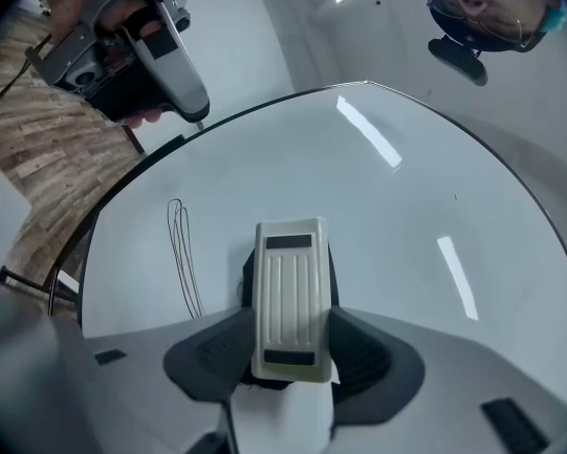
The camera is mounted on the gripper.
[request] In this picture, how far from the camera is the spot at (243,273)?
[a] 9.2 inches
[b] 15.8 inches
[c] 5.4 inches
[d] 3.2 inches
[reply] [c] 5.4 inches
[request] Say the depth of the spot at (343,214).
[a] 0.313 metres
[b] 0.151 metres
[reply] [b] 0.151 metres
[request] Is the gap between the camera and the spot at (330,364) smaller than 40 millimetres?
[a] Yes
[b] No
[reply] [b] No
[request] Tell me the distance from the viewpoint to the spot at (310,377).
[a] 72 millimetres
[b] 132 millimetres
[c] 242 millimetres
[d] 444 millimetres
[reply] [a] 72 millimetres
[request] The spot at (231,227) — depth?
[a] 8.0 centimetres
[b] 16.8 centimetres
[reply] [b] 16.8 centimetres
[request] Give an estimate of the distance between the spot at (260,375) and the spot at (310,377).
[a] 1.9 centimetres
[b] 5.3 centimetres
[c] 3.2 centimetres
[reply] [c] 3.2 centimetres
